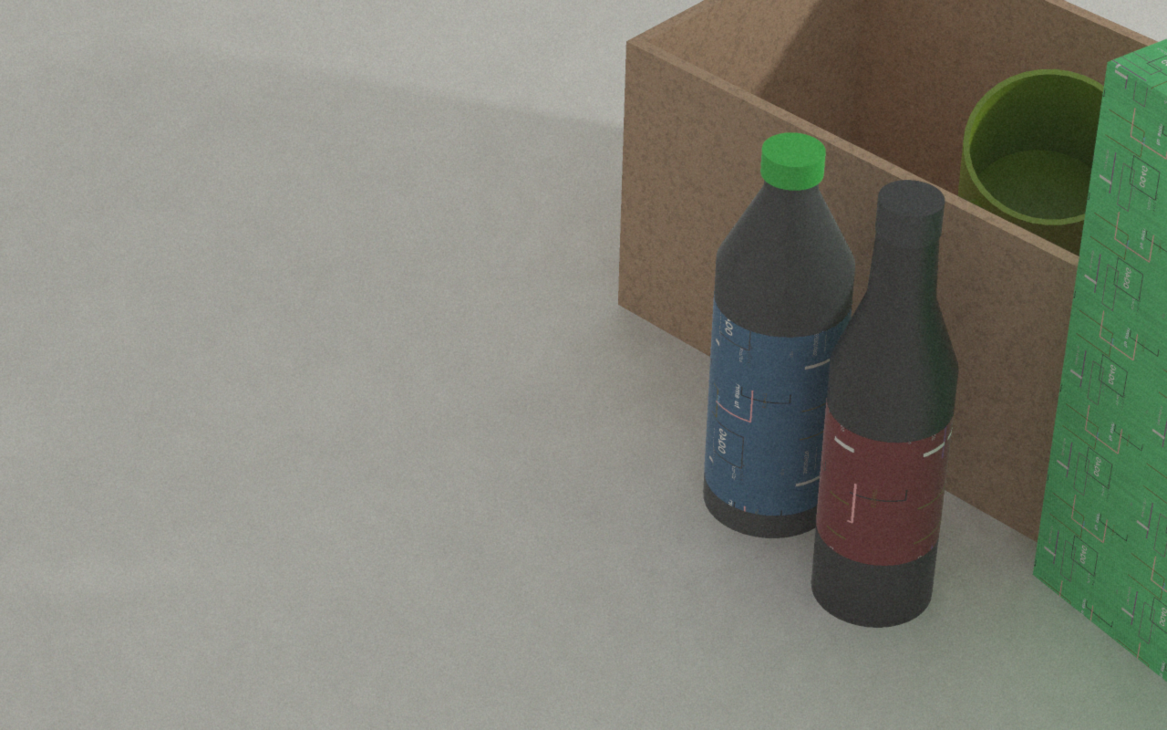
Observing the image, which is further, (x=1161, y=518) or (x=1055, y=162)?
(x=1055, y=162)

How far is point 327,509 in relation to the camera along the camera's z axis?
4.902 feet

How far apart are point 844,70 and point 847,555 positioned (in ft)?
1.277

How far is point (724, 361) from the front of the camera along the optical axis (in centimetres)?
143.4

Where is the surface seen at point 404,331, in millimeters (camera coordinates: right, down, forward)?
(-99, -18, 1617)

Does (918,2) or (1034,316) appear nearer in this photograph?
(1034,316)

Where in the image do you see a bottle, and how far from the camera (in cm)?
(888, 426), 135.6 cm

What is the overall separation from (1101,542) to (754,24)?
0.371 m

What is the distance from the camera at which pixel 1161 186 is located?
1.283 metres

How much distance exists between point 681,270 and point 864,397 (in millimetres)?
259

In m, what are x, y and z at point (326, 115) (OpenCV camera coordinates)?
(-0.157, -0.152, 1.794)

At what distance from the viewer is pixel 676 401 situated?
157.2cm

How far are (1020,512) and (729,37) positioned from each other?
12.21 inches

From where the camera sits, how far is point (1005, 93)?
58.68 inches

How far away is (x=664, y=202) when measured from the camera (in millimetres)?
1574

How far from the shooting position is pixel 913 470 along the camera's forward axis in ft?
4.505

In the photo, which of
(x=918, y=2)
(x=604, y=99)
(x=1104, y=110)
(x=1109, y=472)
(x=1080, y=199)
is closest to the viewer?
(x=1104, y=110)

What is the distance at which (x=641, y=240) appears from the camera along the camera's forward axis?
1.602m
